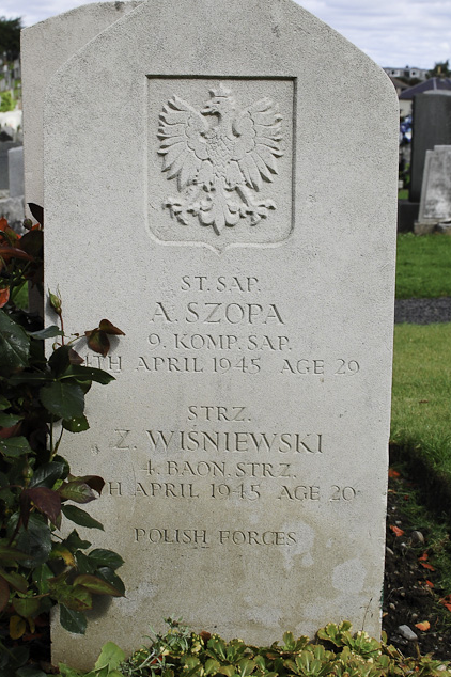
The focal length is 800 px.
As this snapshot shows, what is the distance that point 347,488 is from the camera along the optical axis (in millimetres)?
2857

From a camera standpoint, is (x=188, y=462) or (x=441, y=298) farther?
(x=441, y=298)

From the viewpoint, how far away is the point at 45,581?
2428 mm

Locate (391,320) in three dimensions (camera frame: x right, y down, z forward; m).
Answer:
(0.56, -0.06, 2.73)

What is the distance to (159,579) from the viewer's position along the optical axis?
2917 mm

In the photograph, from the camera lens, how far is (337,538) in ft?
9.47

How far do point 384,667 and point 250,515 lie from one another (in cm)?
67

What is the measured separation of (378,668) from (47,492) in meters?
1.32

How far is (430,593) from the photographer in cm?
334

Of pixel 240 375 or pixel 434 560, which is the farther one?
pixel 434 560

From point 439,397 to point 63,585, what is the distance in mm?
3350

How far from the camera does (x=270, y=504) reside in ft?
9.43

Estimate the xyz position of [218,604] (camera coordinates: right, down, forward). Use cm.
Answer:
(-3, 97, 294)

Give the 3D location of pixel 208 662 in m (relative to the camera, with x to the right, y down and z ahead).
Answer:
(-0.06, 1.09, 2.71)

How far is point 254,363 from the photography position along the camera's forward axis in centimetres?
279

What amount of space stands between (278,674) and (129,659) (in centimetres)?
55

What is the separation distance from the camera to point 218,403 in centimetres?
281

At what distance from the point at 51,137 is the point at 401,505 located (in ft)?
8.33

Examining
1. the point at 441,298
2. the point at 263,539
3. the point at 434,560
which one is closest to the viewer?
the point at 263,539

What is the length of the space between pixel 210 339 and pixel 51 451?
650mm

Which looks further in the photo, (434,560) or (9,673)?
(434,560)

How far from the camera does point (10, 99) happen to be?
37030mm

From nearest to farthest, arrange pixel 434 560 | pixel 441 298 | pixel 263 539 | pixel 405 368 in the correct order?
1. pixel 263 539
2. pixel 434 560
3. pixel 405 368
4. pixel 441 298
